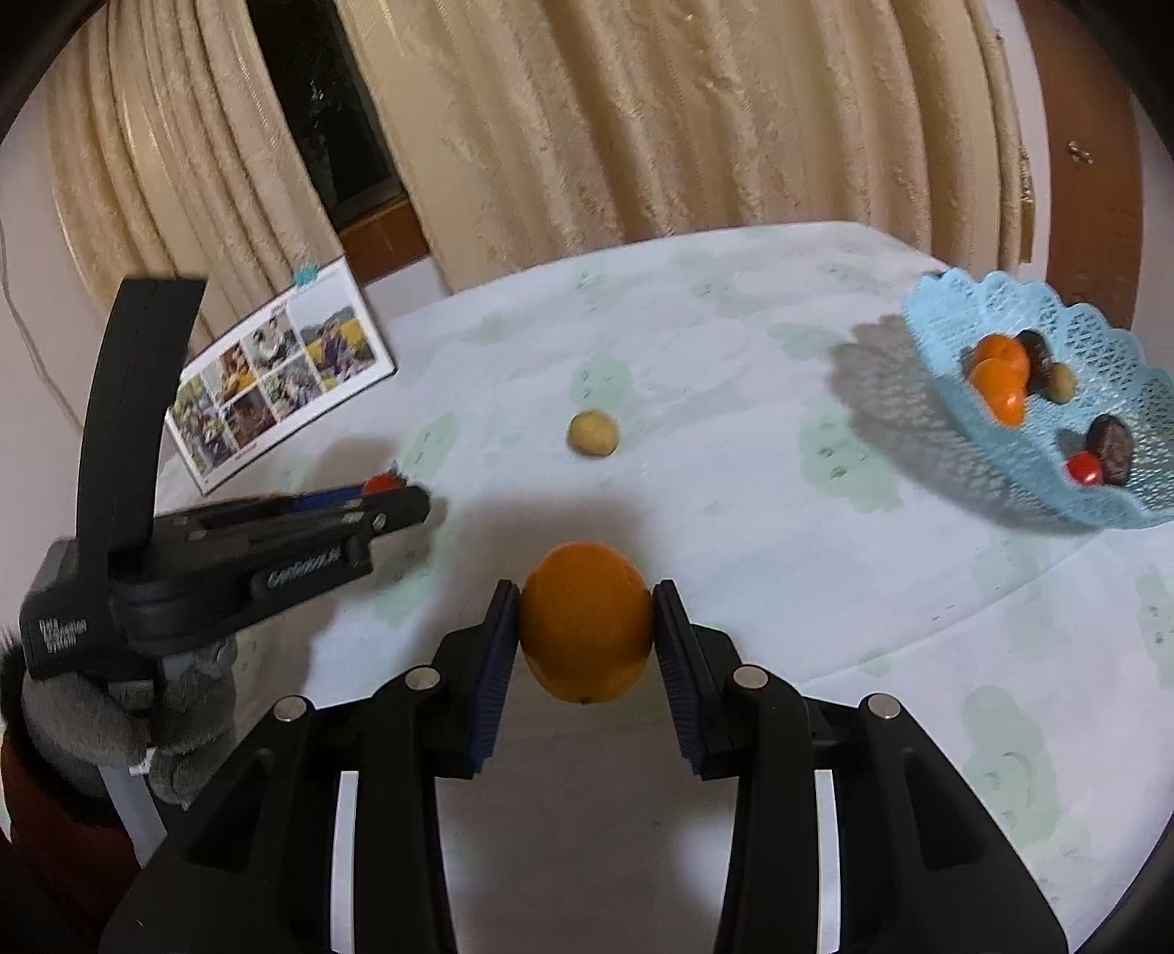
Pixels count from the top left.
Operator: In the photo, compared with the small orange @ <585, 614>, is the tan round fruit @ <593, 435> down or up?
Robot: up
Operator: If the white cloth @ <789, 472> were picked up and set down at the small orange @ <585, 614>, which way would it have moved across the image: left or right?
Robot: left
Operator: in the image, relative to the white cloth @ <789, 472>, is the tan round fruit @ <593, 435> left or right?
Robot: left
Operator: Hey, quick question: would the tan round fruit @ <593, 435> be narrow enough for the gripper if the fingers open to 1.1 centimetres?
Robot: no
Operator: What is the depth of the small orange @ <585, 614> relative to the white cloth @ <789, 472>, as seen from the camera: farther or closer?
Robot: closer
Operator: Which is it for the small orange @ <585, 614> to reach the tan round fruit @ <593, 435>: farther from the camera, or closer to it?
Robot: farther
